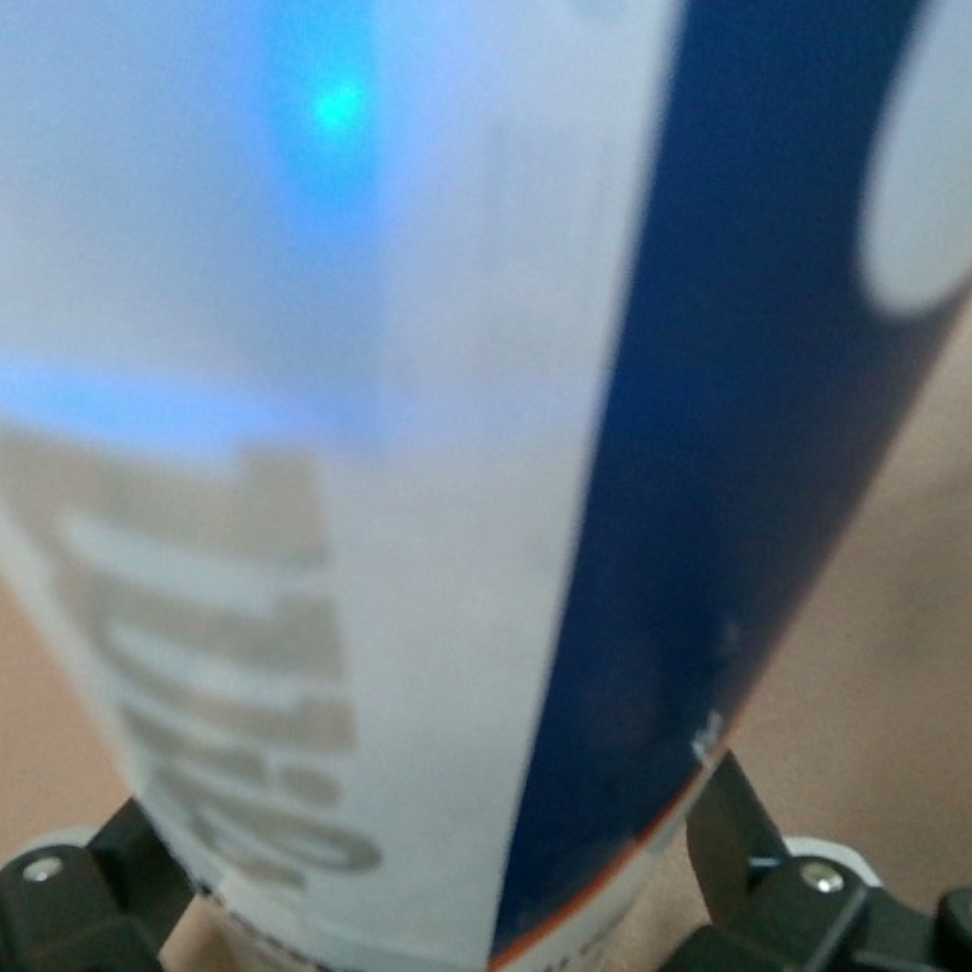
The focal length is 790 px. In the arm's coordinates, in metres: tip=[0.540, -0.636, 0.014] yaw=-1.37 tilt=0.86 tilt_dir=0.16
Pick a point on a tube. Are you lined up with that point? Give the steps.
Tube: at (361, 446)
Where the gripper would land if it went straight down: (459, 791)
Offset right in the picture ≈ -0.012 m
Offset up in the picture ≈ 0.006 m
Picture right, in the arm's axes = (cos(yaw), sin(yaw)) = (cos(-1.37), sin(-1.37)) = (0.199, -0.980)
Picture up, in the arm's axes = (-sin(yaw), cos(yaw)) = (0.980, 0.199)
Move = offset right * picture right + offset up * picture up = -0.012 * (0.199, -0.980) + 0.006 * (0.980, 0.199) = (0.003, 0.013) m
New position = tip + move = (0.540, -0.636) + (0.003, 0.013) = (0.543, -0.623) m
Distance to move = sqrt(0.003^2 + 0.013^2) = 0.013 m
Lined up (within 0.02 m)? 0.013 < 0.02, so yes
